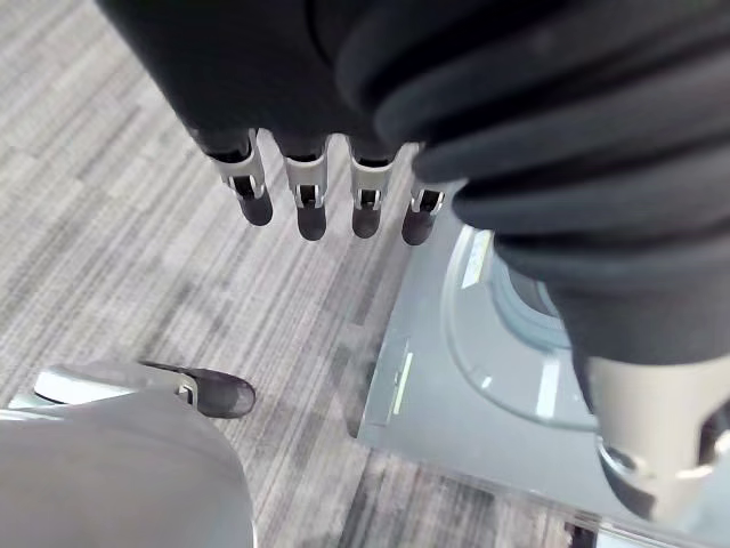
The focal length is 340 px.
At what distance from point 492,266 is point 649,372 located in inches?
15.66

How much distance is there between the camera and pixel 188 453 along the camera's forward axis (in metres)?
0.190

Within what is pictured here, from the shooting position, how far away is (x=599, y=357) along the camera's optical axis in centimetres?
8.0

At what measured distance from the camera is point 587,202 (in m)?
0.052

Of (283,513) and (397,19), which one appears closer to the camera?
(397,19)

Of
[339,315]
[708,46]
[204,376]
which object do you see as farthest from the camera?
[339,315]

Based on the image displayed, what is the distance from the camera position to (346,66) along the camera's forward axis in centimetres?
6.0

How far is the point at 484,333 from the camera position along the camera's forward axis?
0.417m

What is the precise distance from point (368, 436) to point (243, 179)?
0.544m

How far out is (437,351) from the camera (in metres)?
0.517

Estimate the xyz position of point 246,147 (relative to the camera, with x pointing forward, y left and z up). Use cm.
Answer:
(12.0, 4.4, 4.8)

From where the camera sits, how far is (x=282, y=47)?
0.202 feet

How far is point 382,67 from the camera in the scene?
0.057 metres

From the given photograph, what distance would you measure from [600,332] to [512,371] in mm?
304

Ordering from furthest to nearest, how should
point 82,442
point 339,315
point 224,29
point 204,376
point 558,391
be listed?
point 339,315 → point 204,376 → point 558,391 → point 82,442 → point 224,29

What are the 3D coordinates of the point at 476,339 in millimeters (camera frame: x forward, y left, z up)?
(427, -128, -68)

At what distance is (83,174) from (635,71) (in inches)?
29.89

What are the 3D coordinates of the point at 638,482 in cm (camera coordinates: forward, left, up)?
(11.0, -8.5, -6.4)

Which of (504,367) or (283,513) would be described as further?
(283,513)

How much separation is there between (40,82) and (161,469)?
0.787m

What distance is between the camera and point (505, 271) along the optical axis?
0.429 metres

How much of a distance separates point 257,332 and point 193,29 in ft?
1.845

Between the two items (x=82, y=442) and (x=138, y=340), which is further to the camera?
(x=138, y=340)
